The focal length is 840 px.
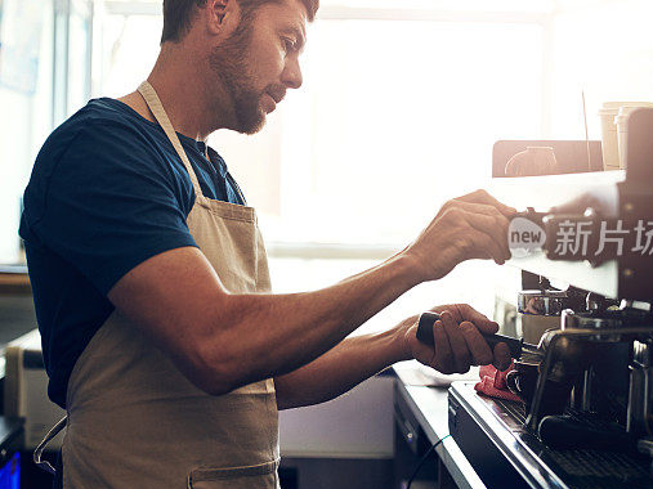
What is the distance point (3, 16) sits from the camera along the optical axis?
3.13 meters

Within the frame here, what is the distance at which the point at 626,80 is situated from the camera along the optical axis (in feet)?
11.4

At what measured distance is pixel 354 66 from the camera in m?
4.30

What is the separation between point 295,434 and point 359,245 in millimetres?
1844

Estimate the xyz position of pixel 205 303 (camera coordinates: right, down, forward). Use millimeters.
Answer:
(-138, 67, 951)

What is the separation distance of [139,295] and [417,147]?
3483mm

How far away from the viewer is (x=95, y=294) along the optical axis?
1.11m

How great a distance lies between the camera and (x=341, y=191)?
172 inches

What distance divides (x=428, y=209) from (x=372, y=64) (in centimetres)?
79

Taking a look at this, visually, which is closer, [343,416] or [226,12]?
[226,12]

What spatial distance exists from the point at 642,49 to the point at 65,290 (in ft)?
9.14

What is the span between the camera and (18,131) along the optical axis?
3.58 m

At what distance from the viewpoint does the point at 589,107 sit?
3.95 metres

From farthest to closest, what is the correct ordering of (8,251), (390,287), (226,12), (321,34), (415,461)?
(321,34) → (8,251) → (415,461) → (226,12) → (390,287)

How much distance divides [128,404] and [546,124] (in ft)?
11.9

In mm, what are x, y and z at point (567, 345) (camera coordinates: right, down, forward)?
(346, 146, 1233)

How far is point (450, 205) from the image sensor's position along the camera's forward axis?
1113 mm

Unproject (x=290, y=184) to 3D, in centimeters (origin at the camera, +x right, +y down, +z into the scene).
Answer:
(-19, -31, 439)

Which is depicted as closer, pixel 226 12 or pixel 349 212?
pixel 226 12

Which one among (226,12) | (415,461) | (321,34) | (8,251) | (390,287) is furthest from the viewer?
(321,34)

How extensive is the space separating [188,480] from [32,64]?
2926 millimetres

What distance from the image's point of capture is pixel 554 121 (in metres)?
4.34
